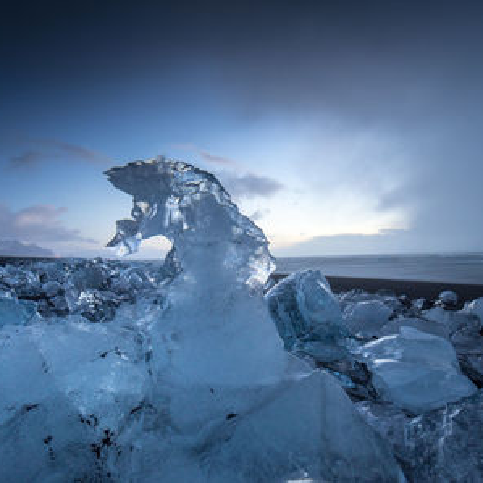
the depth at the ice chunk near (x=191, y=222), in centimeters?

76.0 cm

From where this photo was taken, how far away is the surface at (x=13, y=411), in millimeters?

476 mm

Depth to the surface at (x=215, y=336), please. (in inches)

24.7 in

